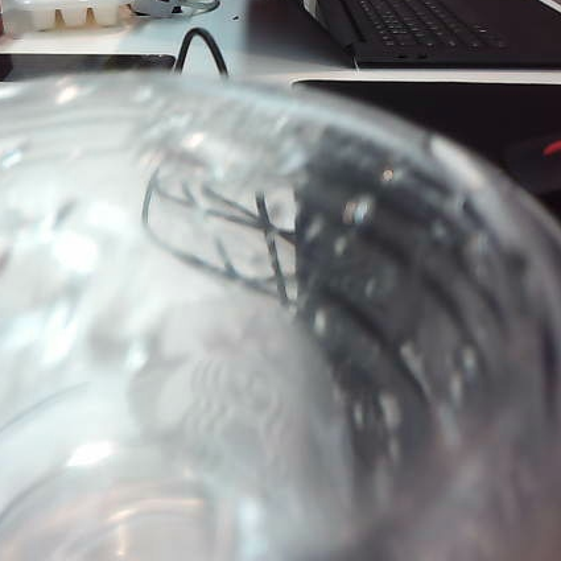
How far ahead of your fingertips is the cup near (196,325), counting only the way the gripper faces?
Only counting the approach direction, the cup near (196,325) is forward of the fingertip plane by 144 millimetres.
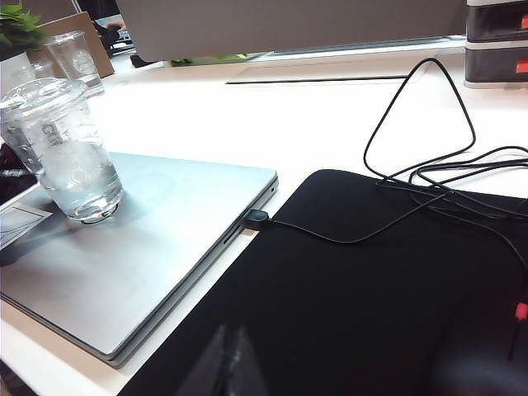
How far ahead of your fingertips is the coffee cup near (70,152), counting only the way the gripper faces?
Only counting the approach direction, the coffee cup near (70,152) is forward of the fingertip plane by 261 millimetres.
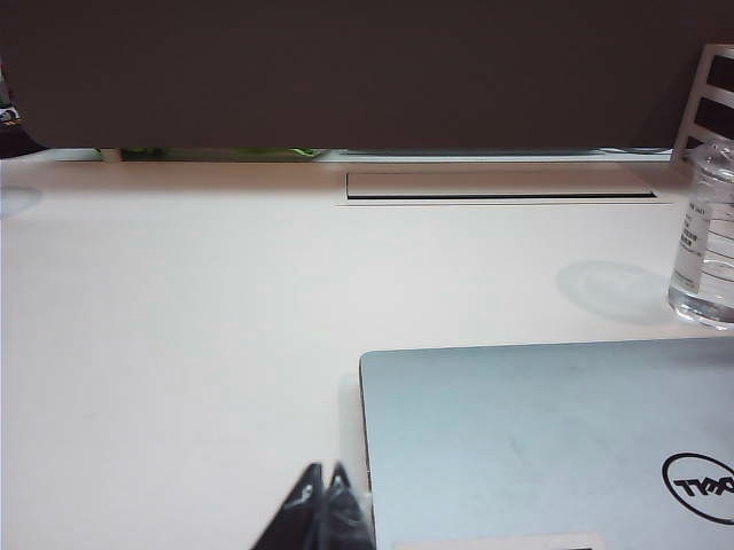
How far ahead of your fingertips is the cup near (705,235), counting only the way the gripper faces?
Only counting the approach direction, the cup near (705,235) is forward of the fingertip plane by 274 millimetres.
